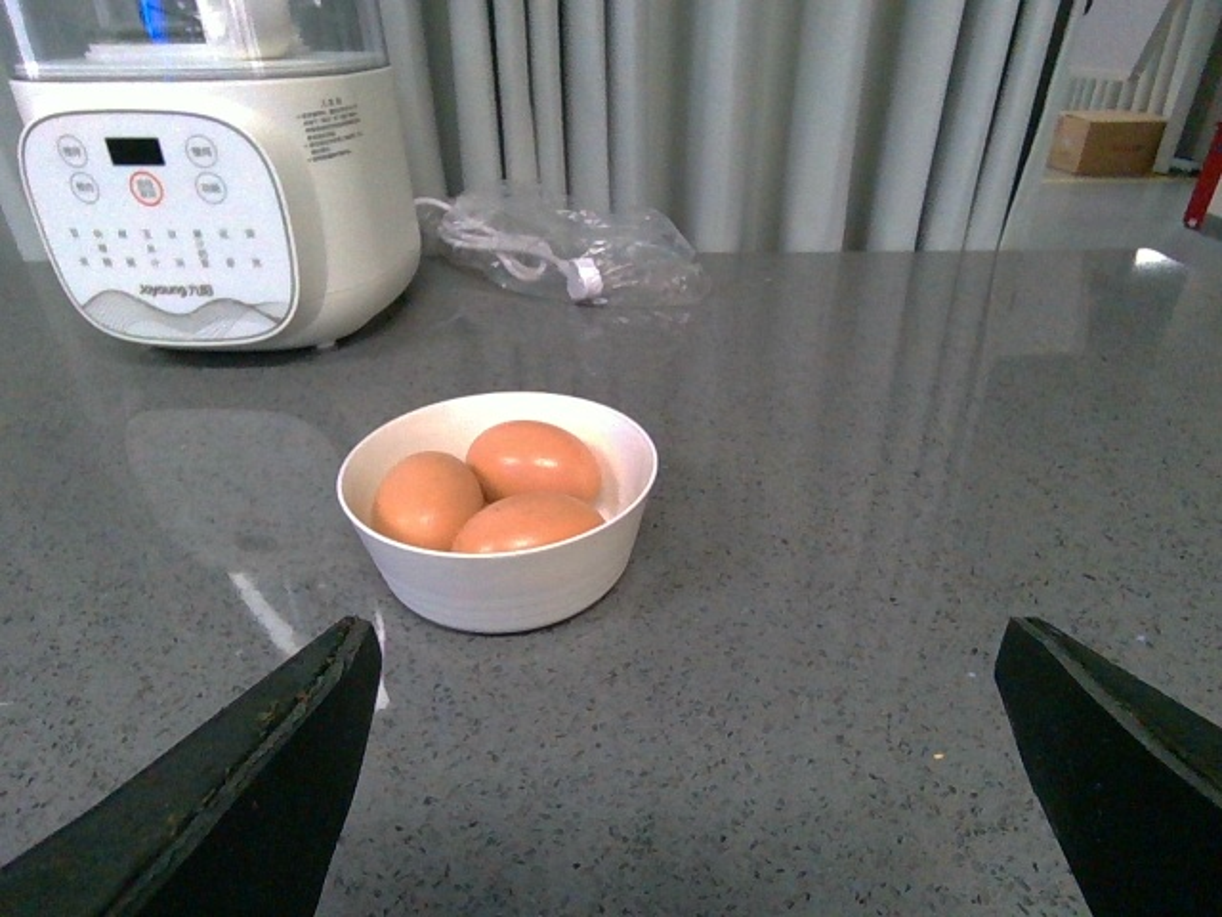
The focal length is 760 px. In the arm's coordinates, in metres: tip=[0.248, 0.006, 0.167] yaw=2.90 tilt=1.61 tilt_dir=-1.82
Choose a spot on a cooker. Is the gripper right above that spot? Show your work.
Cooker: pixel (212, 191)
Going straight down, the gripper lands: below the image
Gap right in the image: about -0.225 m
Gap up in the image: about 0.354 m
Image right, in the arm's axes = (cos(yaw), sin(yaw)) = (cos(2.90), sin(2.90)) = (-0.971, 0.239)
Image up, in the arm's axes = (-sin(yaw), cos(yaw)) = (-0.239, -0.971)
Move = gap right * image right + gap up * image up = -0.225 * (-0.971, 0.239) + 0.354 * (-0.239, -0.971) = (0.134, -0.398) m
New position = tip + move = (0.248, 0.006) + (0.134, -0.398) = (0.382, -0.392) m
Length of the move = sqrt(0.134^2 + (-0.398)^2) = 0.420 m
Lined up (within 0.02 m)? 0.420 >= 0.02, so no
